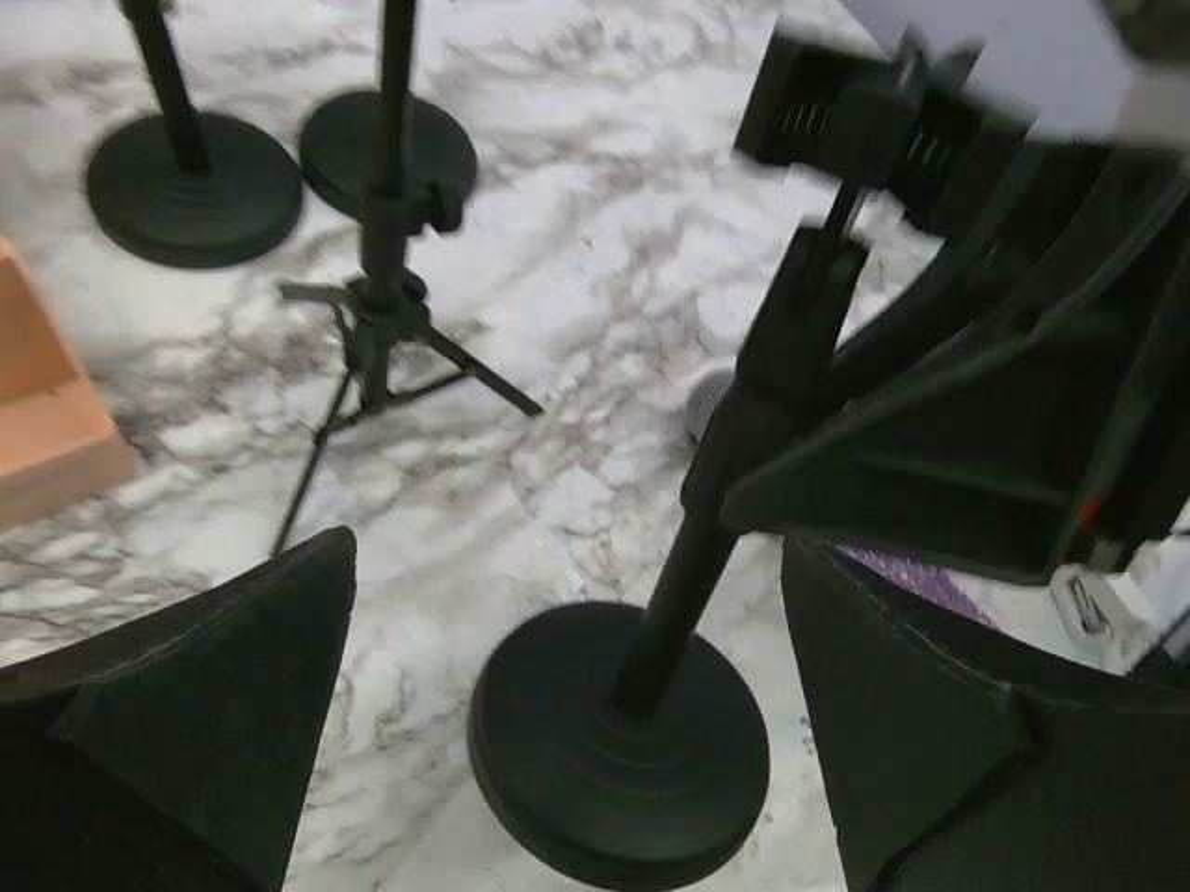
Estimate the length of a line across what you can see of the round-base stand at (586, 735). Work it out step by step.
Actual size ~ 10.8 cm
Edge pixels: (478, 686), (759, 814)
Size in the image = sqrt((759 - 478)**2 + (814 - 686)**2) = 309 px
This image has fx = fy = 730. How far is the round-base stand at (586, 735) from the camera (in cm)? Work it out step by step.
Distance = focal length * actual size / size in the image = 730 * 10.8 / 309 = 25.5 cm
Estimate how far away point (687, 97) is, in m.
0.604
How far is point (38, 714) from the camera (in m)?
0.064
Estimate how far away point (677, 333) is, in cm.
47.9
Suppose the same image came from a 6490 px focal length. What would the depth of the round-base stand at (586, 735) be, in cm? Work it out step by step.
Distance = focal length * actual size / size in the image = 6490 * 10.8 / 309 = 226.8 cm
